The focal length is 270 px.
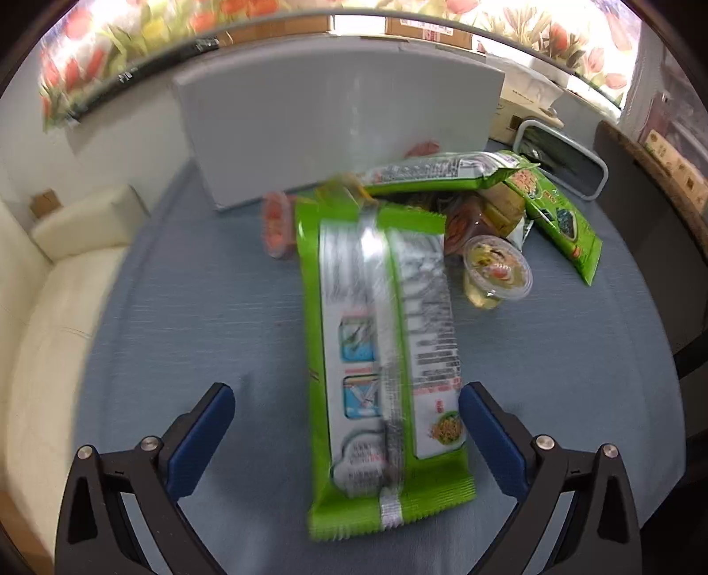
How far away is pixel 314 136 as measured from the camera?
178mm

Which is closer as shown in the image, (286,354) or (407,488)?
(407,488)

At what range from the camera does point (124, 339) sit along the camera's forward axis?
133 millimetres

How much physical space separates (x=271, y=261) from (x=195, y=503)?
0.15m

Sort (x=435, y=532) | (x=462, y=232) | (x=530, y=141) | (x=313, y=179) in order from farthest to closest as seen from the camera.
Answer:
(x=530, y=141) > (x=313, y=179) > (x=462, y=232) > (x=435, y=532)

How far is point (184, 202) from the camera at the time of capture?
203 millimetres

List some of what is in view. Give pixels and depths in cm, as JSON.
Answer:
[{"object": "white open box", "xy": [336, 110], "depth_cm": 16.5}, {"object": "jelly cup", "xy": [495, 274], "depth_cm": 13.2}, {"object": "green seaweed packet", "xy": [557, 220], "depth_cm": 17.8}, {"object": "slim green packet", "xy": [437, 170], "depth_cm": 14.3}, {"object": "long green noodle packet", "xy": [385, 354], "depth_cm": 10.3}, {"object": "blue tablecloth", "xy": [199, 319], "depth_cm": 14.1}]

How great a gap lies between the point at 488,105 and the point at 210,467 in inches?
13.94

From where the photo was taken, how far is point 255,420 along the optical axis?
11.4 centimetres

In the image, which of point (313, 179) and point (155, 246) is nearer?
point (155, 246)

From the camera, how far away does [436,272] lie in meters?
0.12

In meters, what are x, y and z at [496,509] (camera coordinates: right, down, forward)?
(0.071, 0.098, 0.090)

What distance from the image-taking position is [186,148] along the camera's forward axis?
462mm

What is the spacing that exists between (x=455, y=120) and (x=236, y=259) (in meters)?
0.23

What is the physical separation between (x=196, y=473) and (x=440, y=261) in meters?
0.13

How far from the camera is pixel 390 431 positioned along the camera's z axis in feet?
0.31

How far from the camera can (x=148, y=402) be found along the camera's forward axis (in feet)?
0.37

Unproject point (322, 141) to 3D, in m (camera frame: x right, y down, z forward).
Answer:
(-0.022, -0.129, 0.185)
